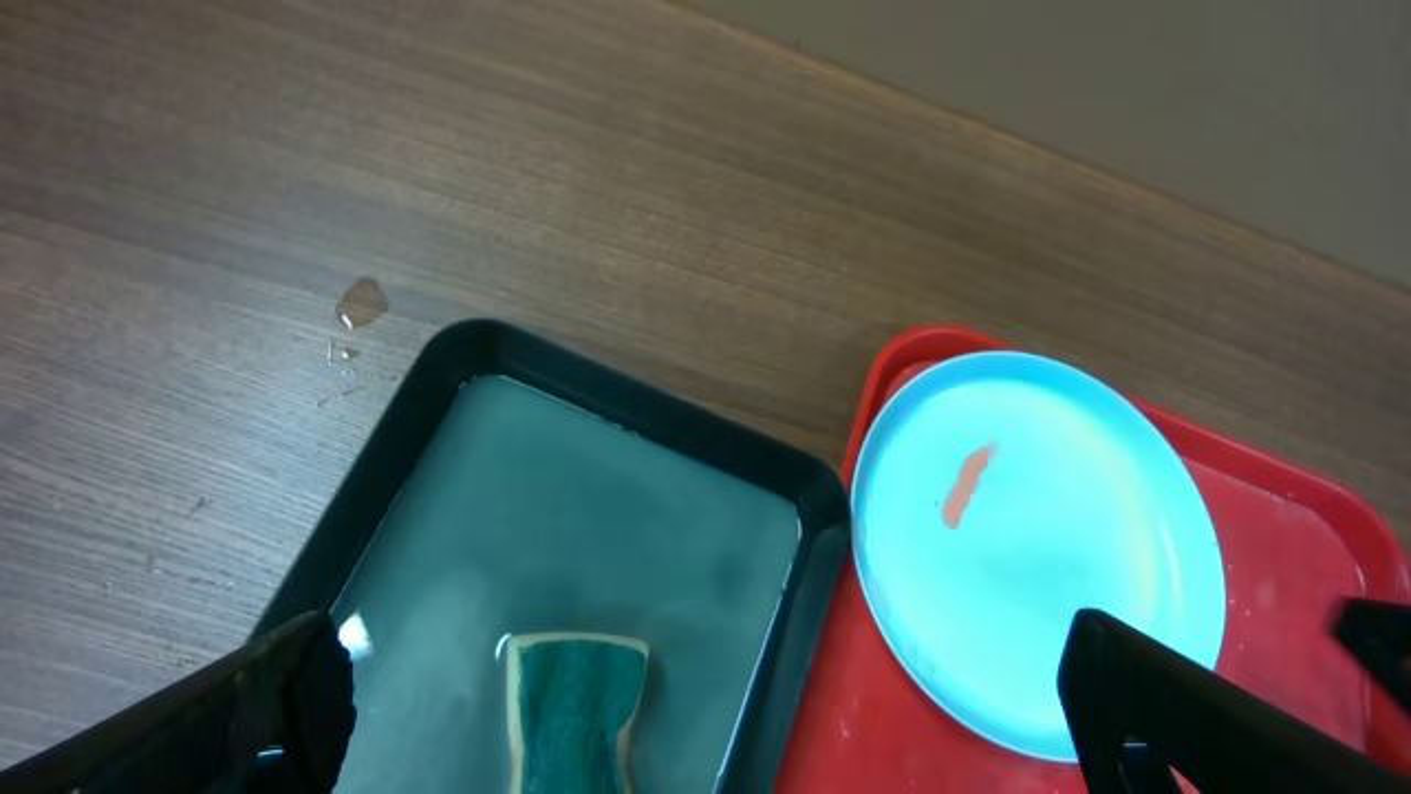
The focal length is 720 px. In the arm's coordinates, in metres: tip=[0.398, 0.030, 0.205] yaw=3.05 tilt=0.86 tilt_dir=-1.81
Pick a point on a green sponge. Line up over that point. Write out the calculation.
Green sponge: pixel (576, 671)
Where the gripper would land: (614, 679)
Gap right in the image ≈ -0.014 m
Gap up in the image ≈ 0.003 m
Image right, in the arm's axes = (cos(yaw), sin(yaw)) = (cos(3.05), sin(3.05)) = (-0.996, 0.091)
Image up, in the arm's axes = (-sin(yaw), cos(yaw)) = (-0.091, -0.996)
Move = gap right × image right + gap up × image up = -0.014 × (-0.996, 0.091) + 0.003 × (-0.091, -0.996) = (0.014, -0.004) m
Target = tip + move = (0.398, 0.030) + (0.014, -0.004) = (0.412, 0.026) m
Length of the move = √(0.014² + (-0.004)²) = 0.015 m
Already lined up (within 0.02 m)? 0.015 < 0.02, so yes
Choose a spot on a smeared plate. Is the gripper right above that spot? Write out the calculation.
Smeared plate: pixel (1081, 532)
Where the gripper would land: (614, 679)
Gap right in the image ≈ 0.224 m
Gap up in the image ≈ 0.071 m
Image right, in the arm's axes = (cos(yaw), sin(yaw)) = (cos(3.05), sin(3.05)) = (-0.996, 0.091)
Image up, in the arm's axes = (-sin(yaw), cos(yaw)) = (-0.091, -0.996)
Move = gap right × image right + gap up × image up = 0.224 × (-0.996, 0.091) + 0.071 × (-0.091, -0.996) = (-0.230, -0.050) m
Target = tip + move = (0.398, 0.030) + (-0.230, -0.050) = (0.168, -0.020) m
Length of the move = √((-0.230)² + (-0.050)²) = 0.235 m
Lined up (within 0.02 m)? 0.235 ≥ 0.02, so no
